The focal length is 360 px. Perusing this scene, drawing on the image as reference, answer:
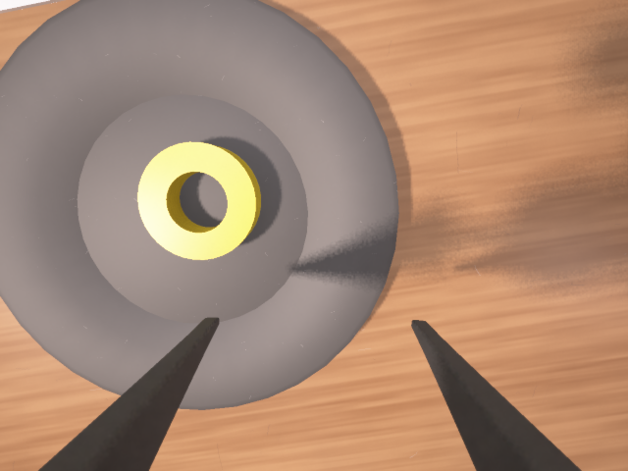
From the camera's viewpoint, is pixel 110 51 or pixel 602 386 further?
pixel 602 386

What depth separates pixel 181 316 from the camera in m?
0.216

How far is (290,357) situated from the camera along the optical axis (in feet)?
0.689

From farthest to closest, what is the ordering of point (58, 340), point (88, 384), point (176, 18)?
point (88, 384)
point (58, 340)
point (176, 18)

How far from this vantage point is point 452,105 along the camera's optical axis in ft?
0.648

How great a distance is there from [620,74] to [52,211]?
324 millimetres

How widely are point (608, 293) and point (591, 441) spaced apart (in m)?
0.103

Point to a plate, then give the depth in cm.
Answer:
(145, 103), 19.3 cm

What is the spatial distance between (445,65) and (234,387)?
220mm

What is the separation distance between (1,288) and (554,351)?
33.1cm

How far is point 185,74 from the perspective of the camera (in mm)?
187

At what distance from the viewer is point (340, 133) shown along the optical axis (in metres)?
0.188

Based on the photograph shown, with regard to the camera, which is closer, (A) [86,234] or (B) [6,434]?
(A) [86,234]

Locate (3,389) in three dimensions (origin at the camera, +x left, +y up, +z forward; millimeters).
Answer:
(201, -99, 230)

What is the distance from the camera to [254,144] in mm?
197

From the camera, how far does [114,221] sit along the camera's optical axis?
205 mm

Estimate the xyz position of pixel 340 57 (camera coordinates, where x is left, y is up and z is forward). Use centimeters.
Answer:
(-1.4, 9.7, 19.3)

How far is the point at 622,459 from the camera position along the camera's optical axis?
23.9 centimetres
